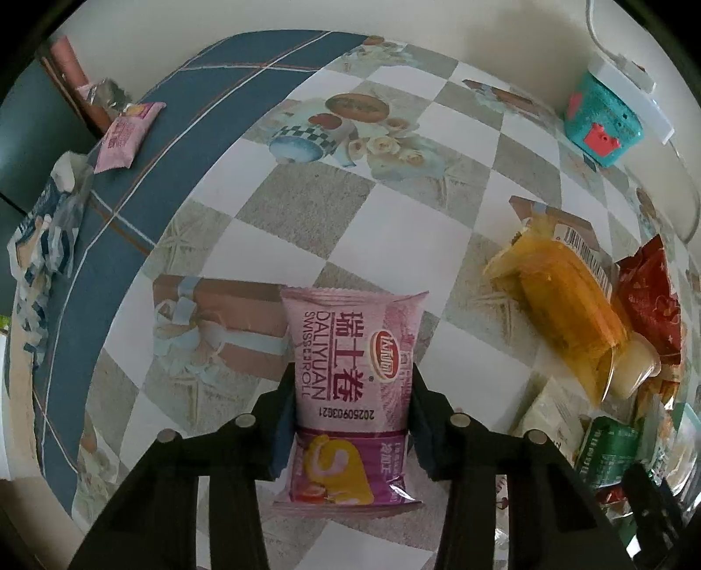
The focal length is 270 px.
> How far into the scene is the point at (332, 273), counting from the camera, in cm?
13.8 centimetres
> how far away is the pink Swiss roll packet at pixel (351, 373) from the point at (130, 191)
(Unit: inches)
9.2 inches
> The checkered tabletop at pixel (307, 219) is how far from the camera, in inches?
5.8 inches
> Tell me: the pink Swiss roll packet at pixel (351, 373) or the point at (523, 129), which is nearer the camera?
the pink Swiss roll packet at pixel (351, 373)
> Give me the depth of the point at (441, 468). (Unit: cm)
6.5 centimetres
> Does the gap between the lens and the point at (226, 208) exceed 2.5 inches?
yes
